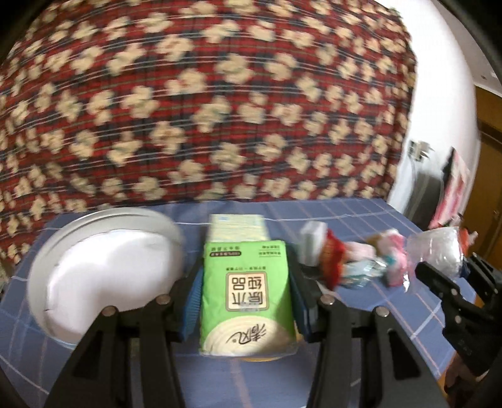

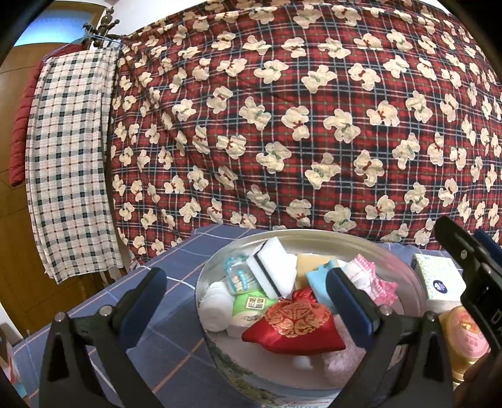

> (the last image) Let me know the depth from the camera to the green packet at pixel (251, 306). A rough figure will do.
19 centimetres
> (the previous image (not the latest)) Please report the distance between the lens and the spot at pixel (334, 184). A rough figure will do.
59 centimetres
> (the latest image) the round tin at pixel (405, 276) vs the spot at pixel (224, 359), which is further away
The round tin at pixel (405, 276)
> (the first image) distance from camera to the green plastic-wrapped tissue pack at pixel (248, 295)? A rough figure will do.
9 centimetres
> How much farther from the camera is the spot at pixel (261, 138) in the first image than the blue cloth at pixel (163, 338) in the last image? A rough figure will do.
26 centimetres
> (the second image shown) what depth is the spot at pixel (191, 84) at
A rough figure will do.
42 centimetres
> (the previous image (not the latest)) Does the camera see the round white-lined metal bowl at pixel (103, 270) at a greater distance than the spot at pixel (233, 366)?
Yes
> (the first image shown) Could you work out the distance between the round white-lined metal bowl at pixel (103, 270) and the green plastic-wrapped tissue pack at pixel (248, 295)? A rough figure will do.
28 centimetres
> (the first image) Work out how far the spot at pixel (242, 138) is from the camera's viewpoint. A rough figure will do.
42 centimetres
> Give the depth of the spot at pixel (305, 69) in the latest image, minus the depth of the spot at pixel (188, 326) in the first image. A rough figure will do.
25 centimetres
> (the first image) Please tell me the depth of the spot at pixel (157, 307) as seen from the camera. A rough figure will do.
7 centimetres
